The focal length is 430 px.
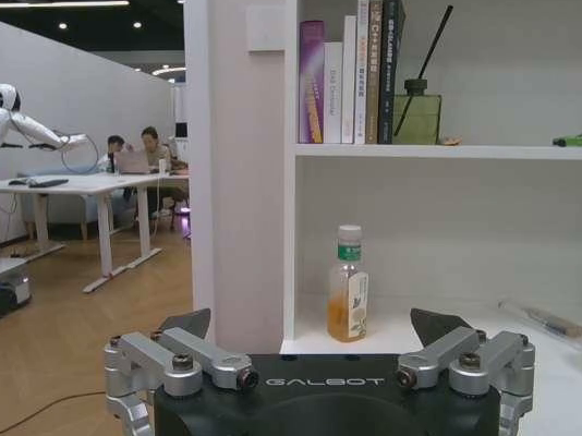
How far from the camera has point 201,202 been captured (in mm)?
982

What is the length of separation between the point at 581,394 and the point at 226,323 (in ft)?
2.359

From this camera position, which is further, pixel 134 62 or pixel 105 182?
pixel 134 62

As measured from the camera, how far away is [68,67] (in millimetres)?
4821

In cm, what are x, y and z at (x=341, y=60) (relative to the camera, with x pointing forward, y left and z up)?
(72.0, -8.5, 26.5)

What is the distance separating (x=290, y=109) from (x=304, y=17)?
241 mm

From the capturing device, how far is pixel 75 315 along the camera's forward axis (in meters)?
2.644

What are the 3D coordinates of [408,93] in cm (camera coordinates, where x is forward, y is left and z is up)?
(78.4, -21.4, 22.8)

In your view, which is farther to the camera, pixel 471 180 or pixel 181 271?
pixel 181 271

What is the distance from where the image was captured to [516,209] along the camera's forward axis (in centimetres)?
91.6

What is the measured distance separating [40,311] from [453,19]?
2.847 meters

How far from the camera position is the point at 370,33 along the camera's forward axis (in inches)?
27.74

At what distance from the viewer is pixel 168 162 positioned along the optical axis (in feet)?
14.557

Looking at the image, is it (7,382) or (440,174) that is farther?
(7,382)

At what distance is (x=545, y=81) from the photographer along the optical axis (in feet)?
2.833

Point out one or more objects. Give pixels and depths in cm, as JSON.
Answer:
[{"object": "bottle", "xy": [348, 286], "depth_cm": 73.5}]

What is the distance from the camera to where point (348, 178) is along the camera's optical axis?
36.93 inches

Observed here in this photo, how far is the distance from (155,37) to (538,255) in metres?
6.103
